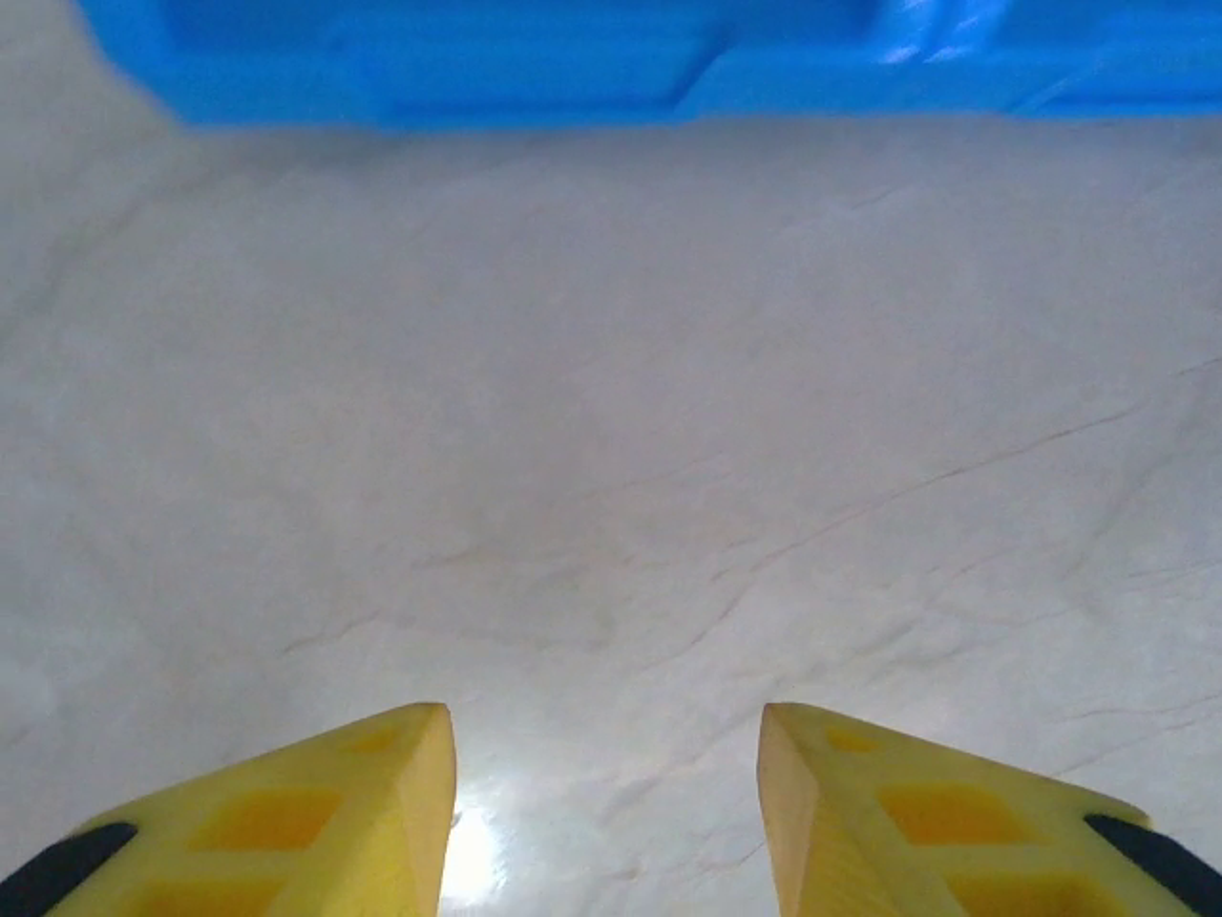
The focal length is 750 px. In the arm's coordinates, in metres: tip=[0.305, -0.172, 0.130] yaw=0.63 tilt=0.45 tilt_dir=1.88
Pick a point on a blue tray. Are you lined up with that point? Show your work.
Blue tray: at (226, 62)
Spot straight below the gripper: (541, 581)
Error right in the image: about -0.060 m
Error up in the image: about 0.107 m
Image right, in the arm's axes = (cos(yaw), sin(yaw)) = (cos(0.63), sin(0.63)) = (0.808, 0.589)
Image up, in the arm's axes = (-sin(yaw), cos(yaw)) = (-0.589, 0.808)
Move = error right * image right + error up * image up = -0.060 * (0.808, 0.589) + 0.107 * (-0.589, 0.808) = (-0.112, 0.051) m
New position = tip + move = (0.305, -0.172) + (-0.112, 0.051) = (0.193, -0.121) m
Length of the move = sqrt((-0.112)^2 + 0.051^2) = 0.123 m
Lined up (within 0.02 m)? 0.123 >= 0.02, so no
